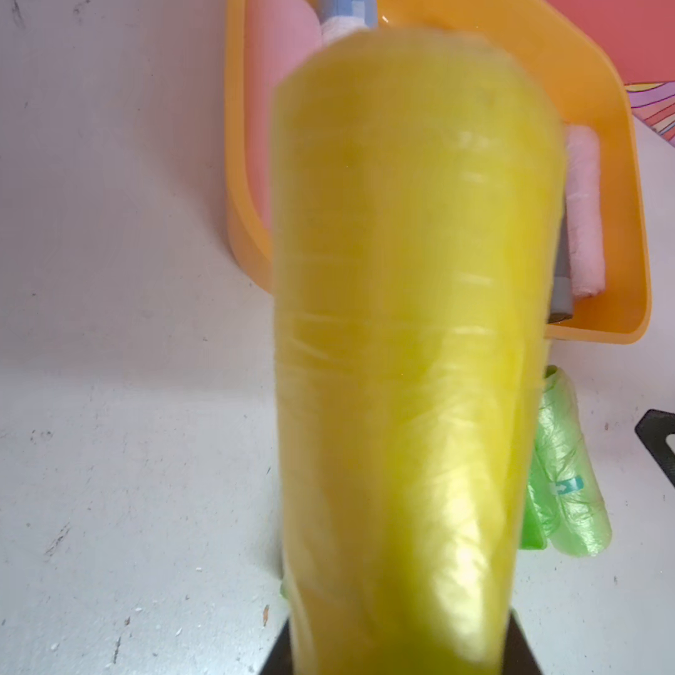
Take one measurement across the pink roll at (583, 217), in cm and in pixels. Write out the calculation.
Actual span ≈ 14.3 cm
Edges: (580, 125), (587, 296)
Span in pixels = √((587 - 580)² + (296 - 125)²) = 171 px
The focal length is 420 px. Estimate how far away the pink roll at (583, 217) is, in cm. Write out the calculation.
Distance from the camera = focal length × actual span / span in pixels = 420 × 14.3 / 171 = 35.1 cm
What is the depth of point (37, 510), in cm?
18.3
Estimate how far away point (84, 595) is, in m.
0.19
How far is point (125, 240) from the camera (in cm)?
21.4
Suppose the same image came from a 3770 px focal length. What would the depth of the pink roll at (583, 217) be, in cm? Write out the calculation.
Distance from the camera = focal length × actual span / span in pixels = 3770 × 14.3 / 171 = 315.3 cm
